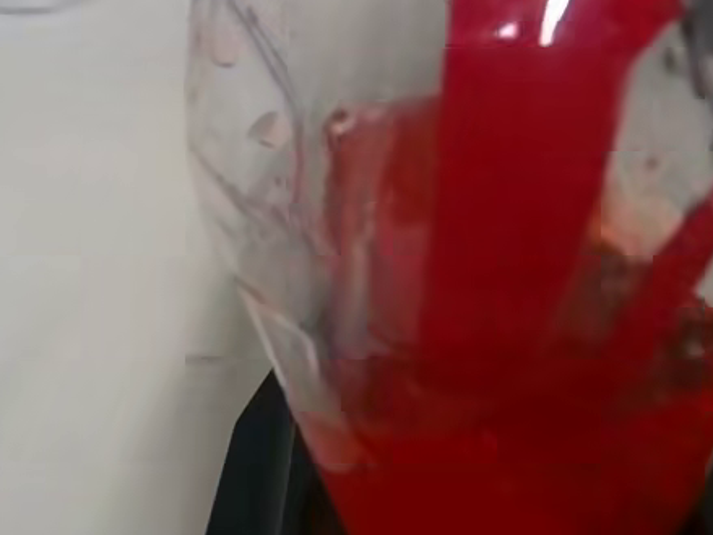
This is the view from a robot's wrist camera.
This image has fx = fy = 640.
(1) Of the surface at (205,314) and the surface at (93,517), which lies nearer to the camera?
Solution: the surface at (93,517)
(2) Determine the distance from the surface at (262,501) to the surface at (135,387). (in centimetres)
Solution: 10.7 centimetres
(3) Check: the surface at (177,399) nearer than 9 centimetres to camera?
Solution: no
(4) The surface at (185,363) is how far from the camera in centimetres?
Solution: 16.5 centimetres
(5) please estimate depth for the surface at (135,387)
(in centimetres)
Solution: 16.0 centimetres
(6) Tell me if the surface at (262,501) is nearer to the camera than 9 centimetres.
Solution: yes
(7) What is the direct line distance between the surface at (93,517) and the surface at (205,314) in centimetres?
Solution: 5.7 centimetres
